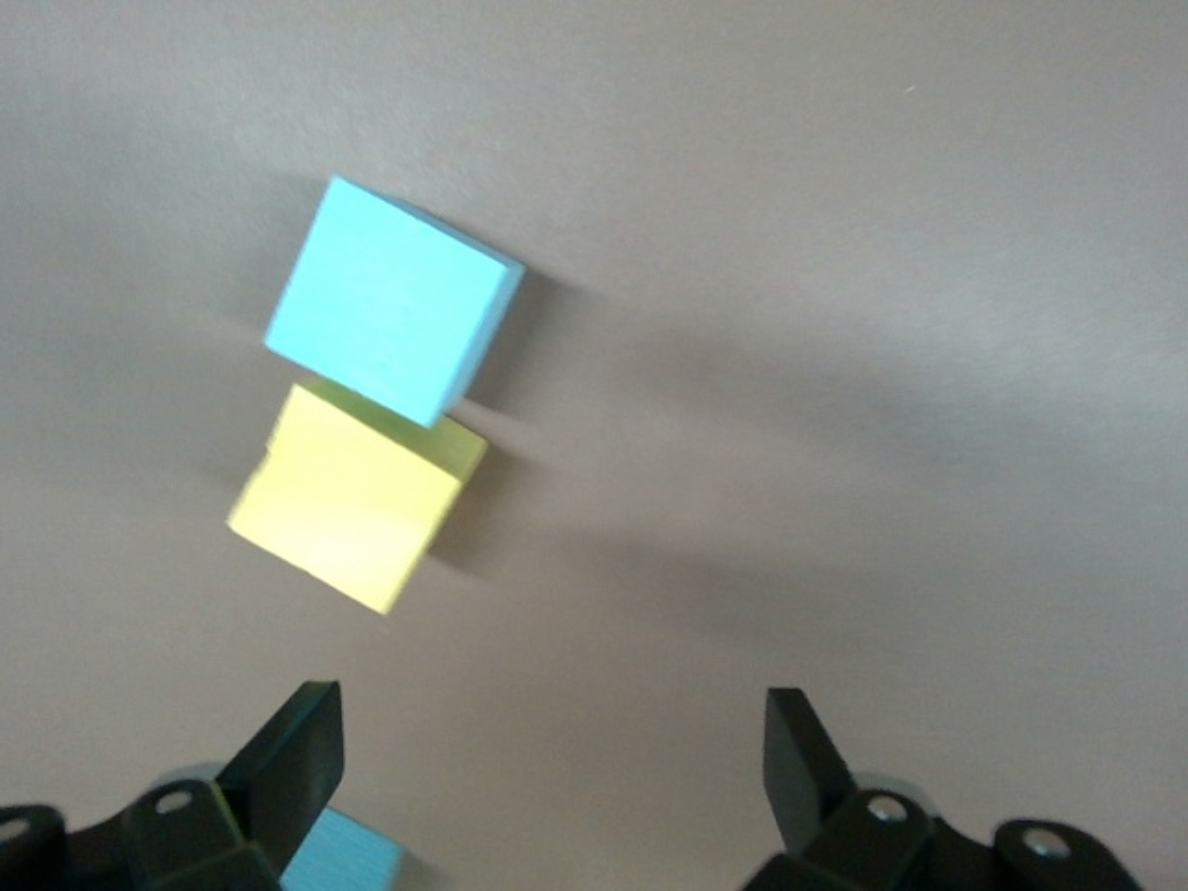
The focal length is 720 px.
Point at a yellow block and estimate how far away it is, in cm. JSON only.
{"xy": [353, 490], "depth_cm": 24.6}
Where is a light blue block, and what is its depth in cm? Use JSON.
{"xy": [394, 301], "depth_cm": 22.7}
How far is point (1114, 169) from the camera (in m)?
0.273
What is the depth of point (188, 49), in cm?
26.3
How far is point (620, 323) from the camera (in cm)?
28.9
